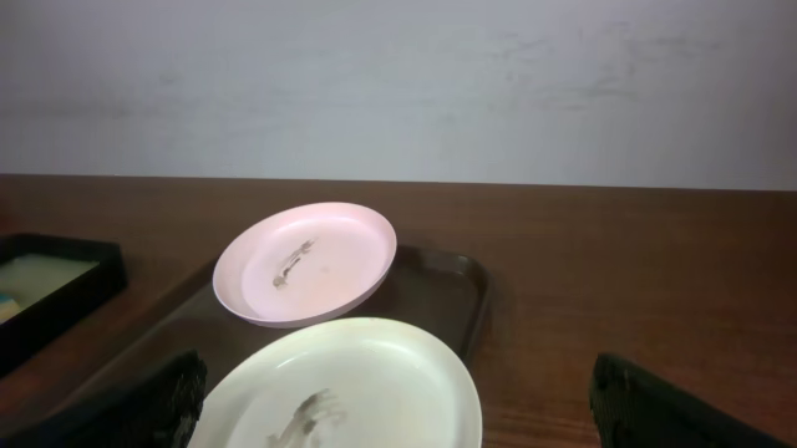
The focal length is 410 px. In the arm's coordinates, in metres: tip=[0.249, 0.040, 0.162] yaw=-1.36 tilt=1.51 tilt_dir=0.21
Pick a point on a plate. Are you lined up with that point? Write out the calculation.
Plate: at (358, 383)
Going straight down, the gripper lands: below the picture
Gap right in the picture ≈ -0.042 m
Gap up in the picture ≈ 0.144 m
Picture right, in the arm's axes = (cos(yaw), sin(yaw)) = (cos(-1.36), sin(-1.36)) = (0.209, -0.978)
Picture up, in the arm's axes = (-sin(yaw), cos(yaw)) = (0.978, 0.209)
Move = gap right × picture right + gap up × picture up = -0.042 × (0.209, -0.978) + 0.144 × (0.978, 0.209) = (0.132, 0.071) m
Target = tip + move = (0.249, 0.040) + (0.132, 0.071) = (0.381, 0.111) m
Distance to move = √(0.132² + 0.071²) = 0.150 m
Lined up (within 0.02 m)? 0.150 ≥ 0.02, so no
